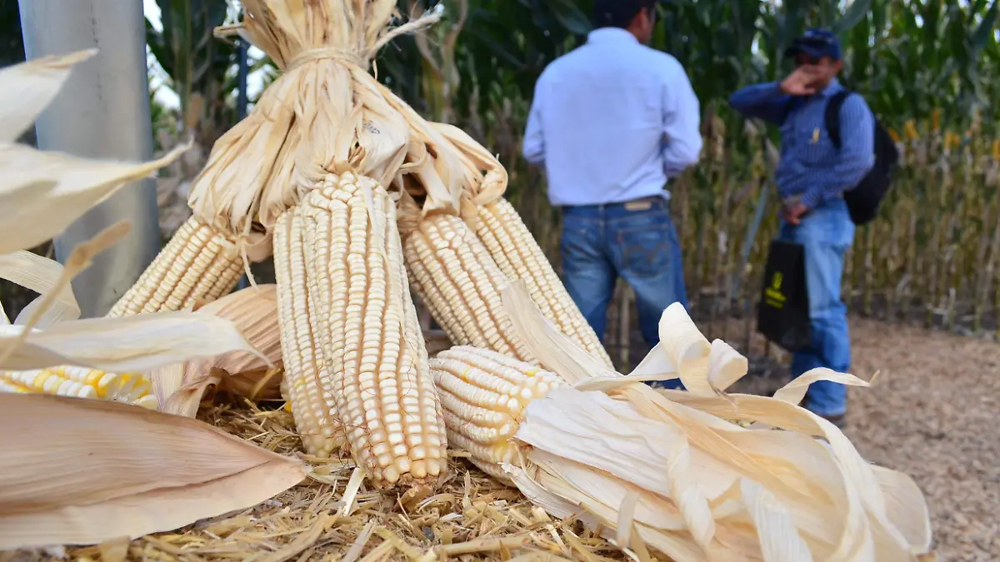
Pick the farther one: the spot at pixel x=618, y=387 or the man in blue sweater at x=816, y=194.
the man in blue sweater at x=816, y=194
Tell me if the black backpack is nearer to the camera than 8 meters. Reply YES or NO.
YES
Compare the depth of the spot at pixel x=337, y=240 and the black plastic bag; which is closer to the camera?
the spot at pixel x=337, y=240
